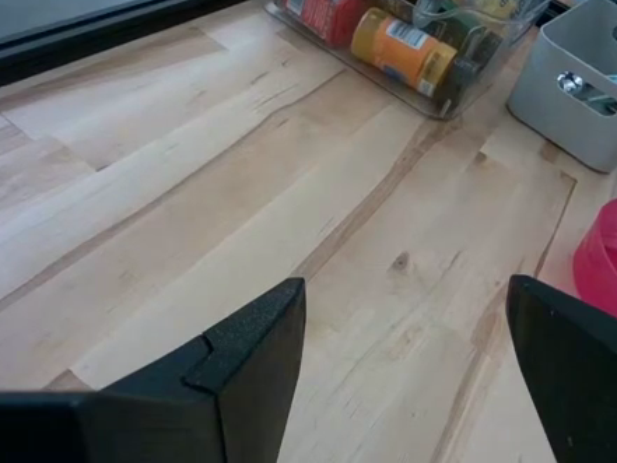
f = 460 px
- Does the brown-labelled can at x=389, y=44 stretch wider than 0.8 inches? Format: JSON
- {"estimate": true}
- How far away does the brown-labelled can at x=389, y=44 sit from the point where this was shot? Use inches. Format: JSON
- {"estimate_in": 15.5}
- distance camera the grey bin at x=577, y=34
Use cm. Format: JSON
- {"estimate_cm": 50.5}
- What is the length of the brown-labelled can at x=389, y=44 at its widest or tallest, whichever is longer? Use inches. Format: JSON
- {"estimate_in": 3.5}
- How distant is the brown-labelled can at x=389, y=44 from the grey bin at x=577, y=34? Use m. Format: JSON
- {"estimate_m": 0.249}
